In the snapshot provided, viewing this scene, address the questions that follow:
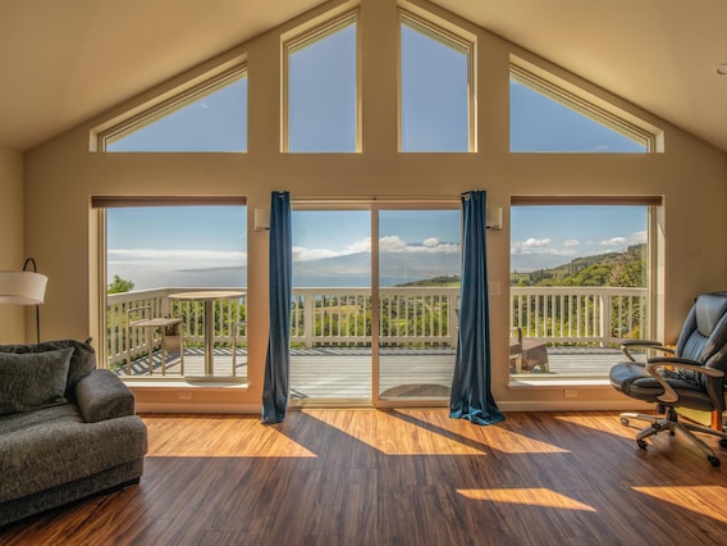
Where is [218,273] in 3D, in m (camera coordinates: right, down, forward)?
(-1.39, 0.01, 3.81)

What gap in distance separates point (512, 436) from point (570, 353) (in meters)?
1.27

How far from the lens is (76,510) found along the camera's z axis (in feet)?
7.20

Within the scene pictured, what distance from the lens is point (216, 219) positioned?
3.75 m

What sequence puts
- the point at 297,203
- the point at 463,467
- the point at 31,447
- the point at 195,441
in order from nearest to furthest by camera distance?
the point at 31,447 < the point at 463,467 < the point at 195,441 < the point at 297,203

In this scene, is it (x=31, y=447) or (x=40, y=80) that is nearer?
(x=31, y=447)

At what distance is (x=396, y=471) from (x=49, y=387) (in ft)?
7.86

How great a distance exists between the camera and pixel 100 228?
378cm

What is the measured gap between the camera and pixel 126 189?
12.0 feet

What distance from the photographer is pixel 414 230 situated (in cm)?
366

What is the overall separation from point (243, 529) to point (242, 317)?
223 cm

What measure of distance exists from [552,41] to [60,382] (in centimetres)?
459

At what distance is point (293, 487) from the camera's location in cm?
238

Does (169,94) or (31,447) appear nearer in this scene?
(31,447)

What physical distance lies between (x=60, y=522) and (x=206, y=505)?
0.71 m

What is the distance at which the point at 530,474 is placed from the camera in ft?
8.00

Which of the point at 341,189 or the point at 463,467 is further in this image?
the point at 341,189

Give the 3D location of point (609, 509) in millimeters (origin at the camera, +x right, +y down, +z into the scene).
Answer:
(1349, 1291, 2074)

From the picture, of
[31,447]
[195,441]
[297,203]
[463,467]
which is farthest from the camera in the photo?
[297,203]

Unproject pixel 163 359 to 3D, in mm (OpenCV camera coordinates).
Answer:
(-1991, 861, 3966)

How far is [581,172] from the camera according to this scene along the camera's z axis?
11.5 ft

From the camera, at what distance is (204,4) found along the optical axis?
294 centimetres

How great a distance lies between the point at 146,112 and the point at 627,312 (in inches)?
196
